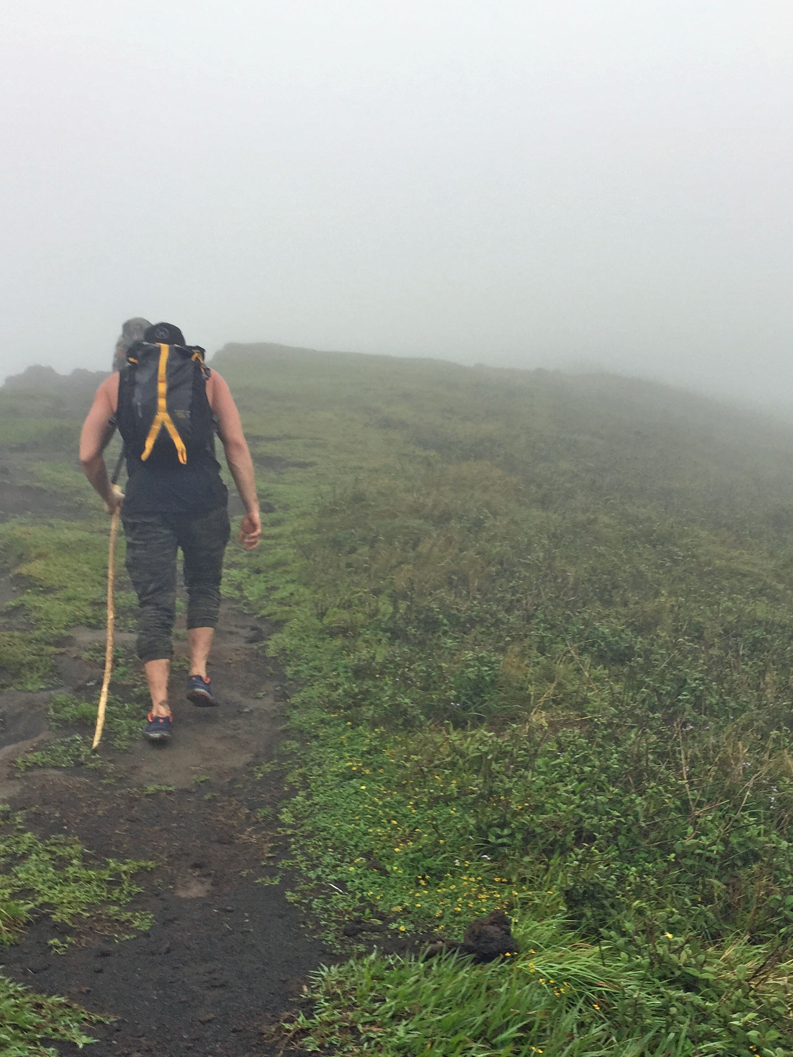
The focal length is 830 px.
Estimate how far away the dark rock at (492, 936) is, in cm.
335.5
